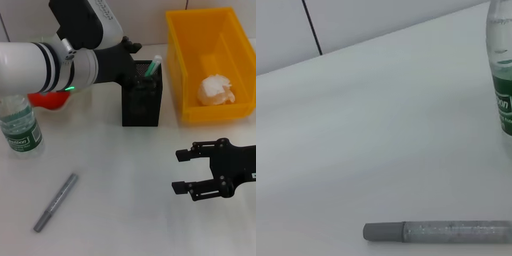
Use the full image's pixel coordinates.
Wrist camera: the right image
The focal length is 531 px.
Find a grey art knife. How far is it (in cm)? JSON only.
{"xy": [438, 231], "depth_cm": 37.9}
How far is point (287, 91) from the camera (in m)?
0.737
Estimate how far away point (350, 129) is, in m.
0.585
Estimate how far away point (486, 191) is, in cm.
42.8
